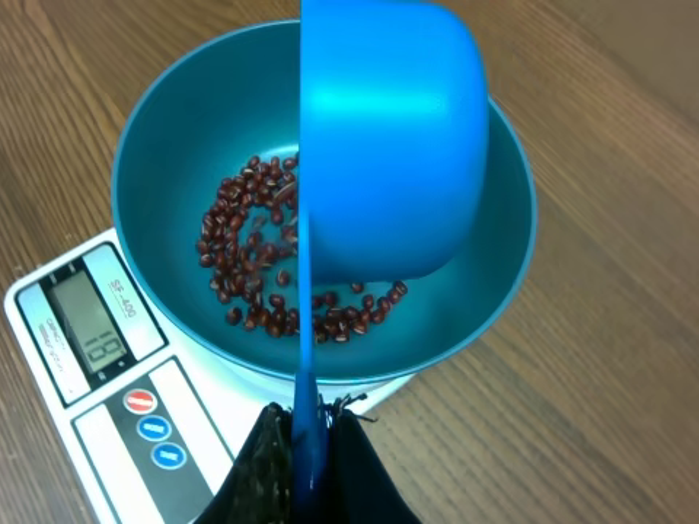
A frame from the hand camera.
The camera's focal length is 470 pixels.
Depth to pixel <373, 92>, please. 98 mm, roughly.
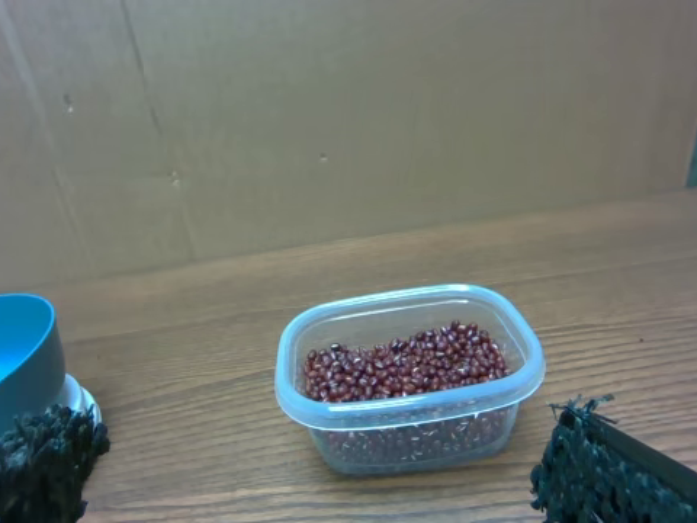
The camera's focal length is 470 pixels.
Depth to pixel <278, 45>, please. 531 mm, roughly.
